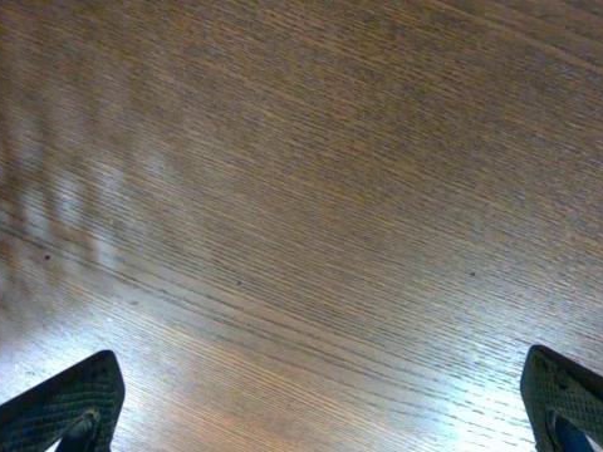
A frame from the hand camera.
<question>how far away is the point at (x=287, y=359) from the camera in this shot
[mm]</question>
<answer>About 205 mm from the camera.</answer>
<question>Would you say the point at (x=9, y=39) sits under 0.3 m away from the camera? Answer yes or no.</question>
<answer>Yes.</answer>
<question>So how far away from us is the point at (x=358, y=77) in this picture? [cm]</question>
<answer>Maybe 14.8 cm.</answer>
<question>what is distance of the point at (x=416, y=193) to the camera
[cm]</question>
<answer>About 15.8 cm.</answer>
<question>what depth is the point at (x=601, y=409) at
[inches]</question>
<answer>The depth is 2.6 in.</answer>
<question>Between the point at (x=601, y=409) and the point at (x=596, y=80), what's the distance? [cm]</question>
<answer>My estimate is 11.0 cm.</answer>
